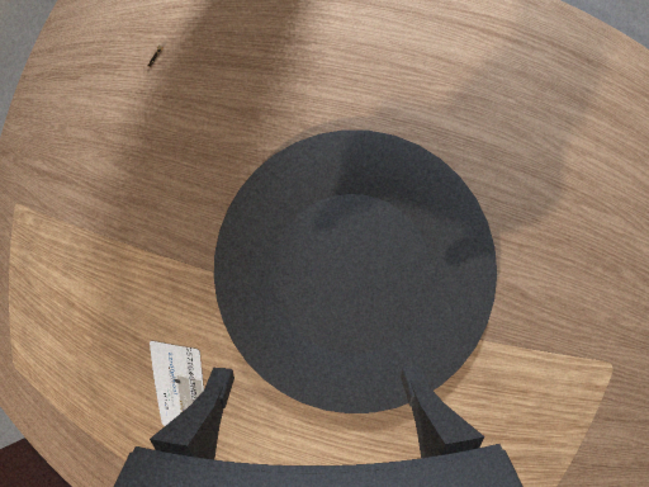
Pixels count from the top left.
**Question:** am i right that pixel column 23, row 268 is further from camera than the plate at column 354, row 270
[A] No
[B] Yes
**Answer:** B

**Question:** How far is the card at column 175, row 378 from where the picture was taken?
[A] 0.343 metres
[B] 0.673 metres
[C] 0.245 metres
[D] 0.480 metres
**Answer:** C

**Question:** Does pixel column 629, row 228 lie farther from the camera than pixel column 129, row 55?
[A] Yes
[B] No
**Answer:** B

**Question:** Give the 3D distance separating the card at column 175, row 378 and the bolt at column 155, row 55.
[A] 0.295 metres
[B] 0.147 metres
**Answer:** A

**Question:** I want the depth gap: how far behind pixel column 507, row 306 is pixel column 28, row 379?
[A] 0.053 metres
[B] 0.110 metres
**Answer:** B

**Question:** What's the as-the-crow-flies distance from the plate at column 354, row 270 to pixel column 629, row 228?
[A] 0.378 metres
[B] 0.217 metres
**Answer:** B

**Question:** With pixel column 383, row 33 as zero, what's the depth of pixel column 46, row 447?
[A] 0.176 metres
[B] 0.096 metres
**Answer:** B

